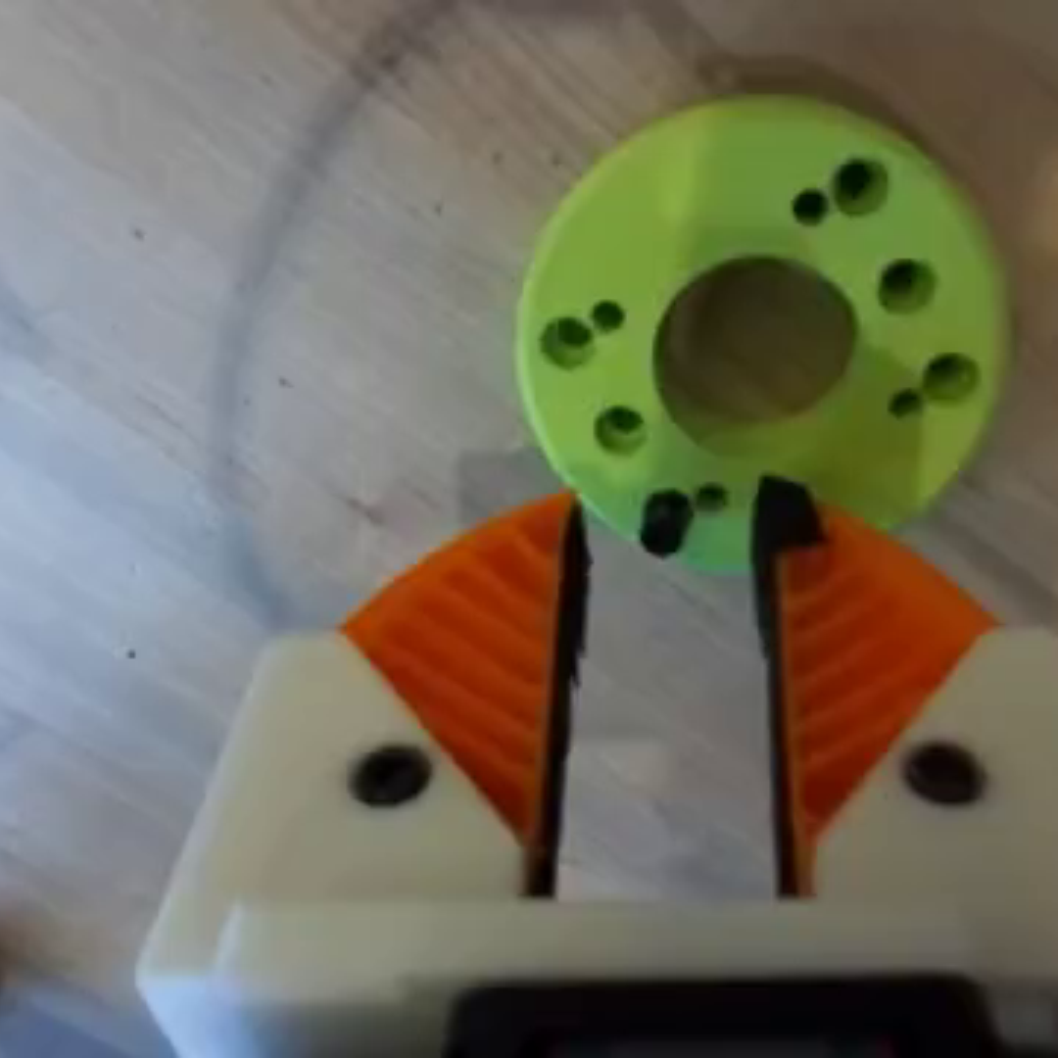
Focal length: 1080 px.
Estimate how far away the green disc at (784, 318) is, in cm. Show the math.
Physical size ≈ 8.9 cm
Edges: (525, 395), (993, 257)
Size in pixels = √((993 - 525)² + (395 - 257)²) = 488 px
Distance from the camera = focal length · physical size / size in pixels = 1080 · 8.9 / 488 = 19.7 cm
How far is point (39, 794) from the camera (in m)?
0.272
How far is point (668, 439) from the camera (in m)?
0.205
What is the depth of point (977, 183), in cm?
20.4
